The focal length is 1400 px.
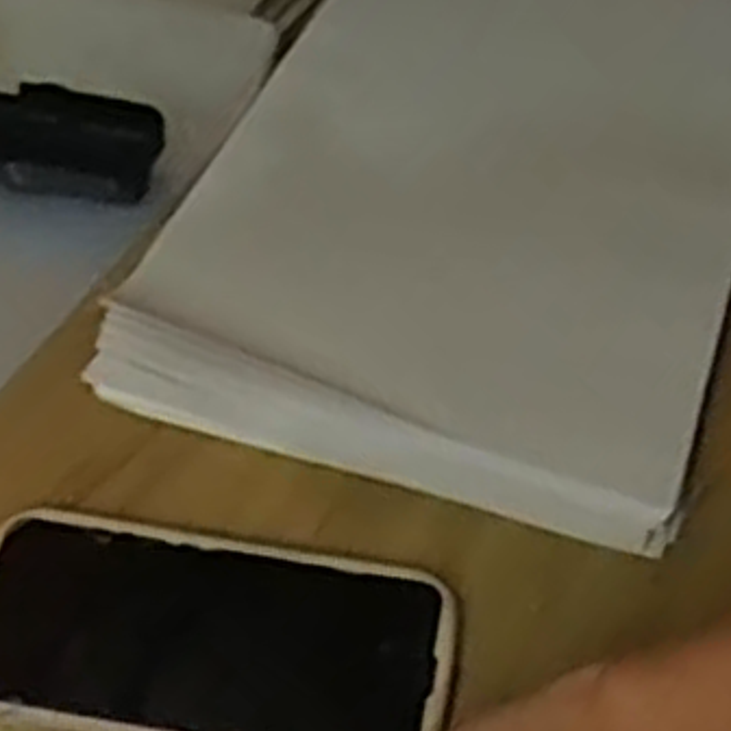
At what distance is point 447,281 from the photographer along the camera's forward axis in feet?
1.887

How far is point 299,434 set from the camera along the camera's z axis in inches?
20.25

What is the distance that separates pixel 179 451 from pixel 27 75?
21.5 centimetres

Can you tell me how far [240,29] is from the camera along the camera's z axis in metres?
0.664

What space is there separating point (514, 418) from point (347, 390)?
2.71 inches

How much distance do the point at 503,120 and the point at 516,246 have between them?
0.073m

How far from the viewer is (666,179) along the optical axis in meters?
0.615

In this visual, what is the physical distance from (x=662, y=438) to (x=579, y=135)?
16.8 centimetres

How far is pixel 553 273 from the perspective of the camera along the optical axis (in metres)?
0.578

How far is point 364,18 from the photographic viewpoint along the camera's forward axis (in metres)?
0.660

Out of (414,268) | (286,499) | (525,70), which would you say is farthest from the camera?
(525,70)

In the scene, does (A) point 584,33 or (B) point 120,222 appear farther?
(A) point 584,33

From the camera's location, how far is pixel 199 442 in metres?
0.524

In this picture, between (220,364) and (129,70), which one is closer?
(220,364)

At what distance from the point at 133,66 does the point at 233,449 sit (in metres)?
0.216

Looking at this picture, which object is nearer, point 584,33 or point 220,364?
point 220,364

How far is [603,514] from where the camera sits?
491 mm

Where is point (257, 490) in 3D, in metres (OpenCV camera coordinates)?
(-0.039, 0.046, 0.511)

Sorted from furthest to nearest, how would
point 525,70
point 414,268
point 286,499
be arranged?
1. point 525,70
2. point 414,268
3. point 286,499

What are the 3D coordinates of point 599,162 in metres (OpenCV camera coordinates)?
(0.102, -0.089, 0.612)

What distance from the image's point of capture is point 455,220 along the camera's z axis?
0.592m

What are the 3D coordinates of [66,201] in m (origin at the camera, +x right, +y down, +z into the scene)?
(-0.124, -0.068, 0.591)

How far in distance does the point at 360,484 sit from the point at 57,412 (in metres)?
0.117
